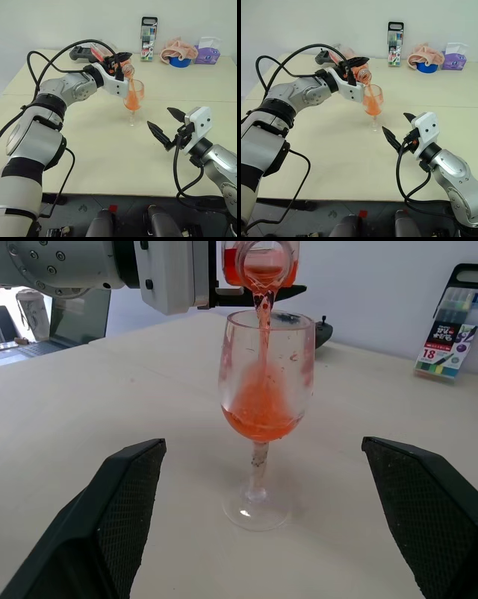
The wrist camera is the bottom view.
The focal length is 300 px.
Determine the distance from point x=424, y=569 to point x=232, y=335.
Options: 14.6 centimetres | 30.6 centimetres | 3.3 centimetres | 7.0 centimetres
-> 14.6 centimetres
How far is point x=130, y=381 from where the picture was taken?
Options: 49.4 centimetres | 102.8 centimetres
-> 49.4 centimetres
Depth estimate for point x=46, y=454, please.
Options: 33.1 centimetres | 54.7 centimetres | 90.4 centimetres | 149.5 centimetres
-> 33.1 centimetres
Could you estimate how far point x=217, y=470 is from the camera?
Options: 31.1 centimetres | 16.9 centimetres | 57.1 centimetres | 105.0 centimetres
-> 31.1 centimetres
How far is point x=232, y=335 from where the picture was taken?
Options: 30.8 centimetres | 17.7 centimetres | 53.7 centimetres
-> 17.7 centimetres
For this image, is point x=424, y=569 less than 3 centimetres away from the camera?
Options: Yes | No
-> No
